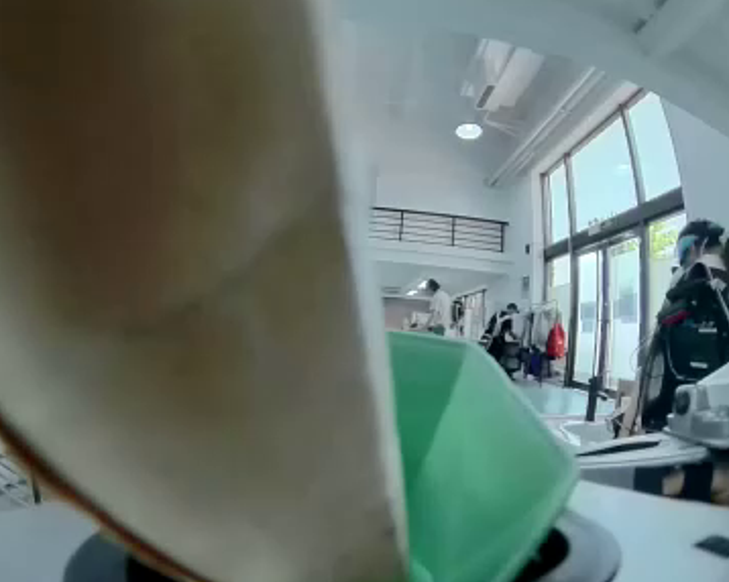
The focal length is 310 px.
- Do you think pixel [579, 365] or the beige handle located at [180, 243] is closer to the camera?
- the beige handle located at [180, 243]
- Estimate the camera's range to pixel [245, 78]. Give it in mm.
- 62 mm
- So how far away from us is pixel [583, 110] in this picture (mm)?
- 4110 mm
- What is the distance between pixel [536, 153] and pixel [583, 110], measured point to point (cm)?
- 147.6 cm
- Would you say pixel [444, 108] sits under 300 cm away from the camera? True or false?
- false
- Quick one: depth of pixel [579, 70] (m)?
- 3.755 m
